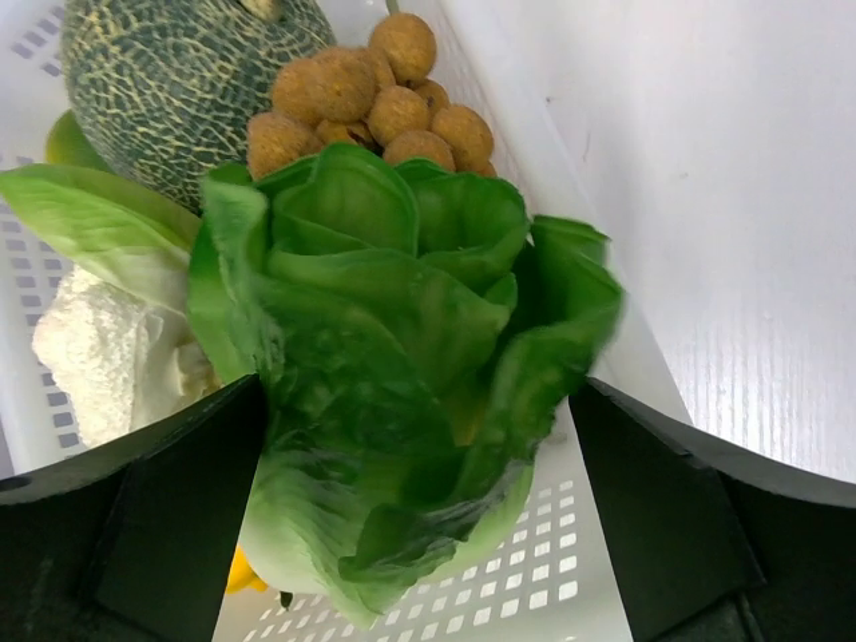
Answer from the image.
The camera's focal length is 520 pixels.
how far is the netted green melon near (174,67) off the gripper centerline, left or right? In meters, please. 0.092 meters to the left, more or less.
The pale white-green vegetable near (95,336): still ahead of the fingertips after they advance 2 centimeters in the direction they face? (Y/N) Y
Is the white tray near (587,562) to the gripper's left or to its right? Right, as far as I can tell.
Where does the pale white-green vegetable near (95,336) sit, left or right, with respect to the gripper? Looks like left.
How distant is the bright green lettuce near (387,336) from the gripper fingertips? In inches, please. I'd put it at 1.7 inches.
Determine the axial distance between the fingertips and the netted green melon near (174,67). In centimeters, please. 11.1 centimeters ahead.
